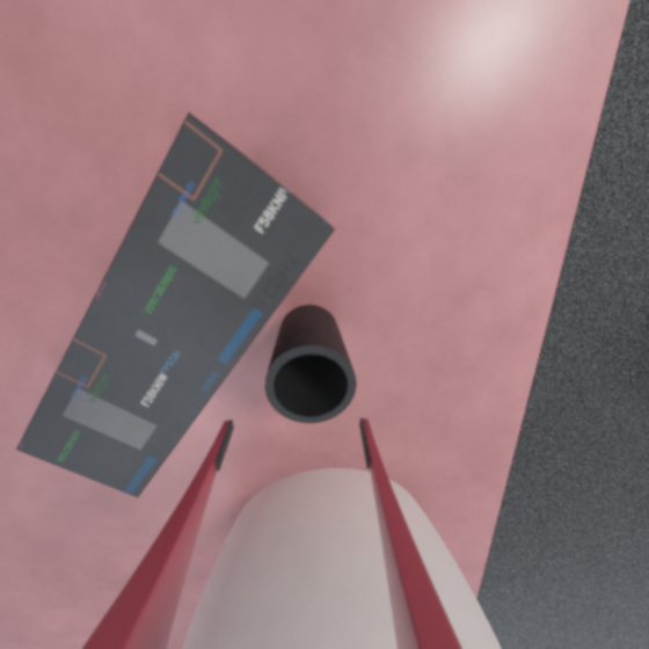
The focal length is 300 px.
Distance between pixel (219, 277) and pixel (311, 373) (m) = 0.115m
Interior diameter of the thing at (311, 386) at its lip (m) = 0.041m
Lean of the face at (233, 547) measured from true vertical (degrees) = 12 deg
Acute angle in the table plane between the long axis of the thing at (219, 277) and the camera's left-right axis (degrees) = 53 deg
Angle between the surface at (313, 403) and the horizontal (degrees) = 88 deg
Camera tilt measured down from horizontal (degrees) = 67 deg
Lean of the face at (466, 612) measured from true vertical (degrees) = 4 deg
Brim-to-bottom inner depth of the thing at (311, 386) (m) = 0.069m
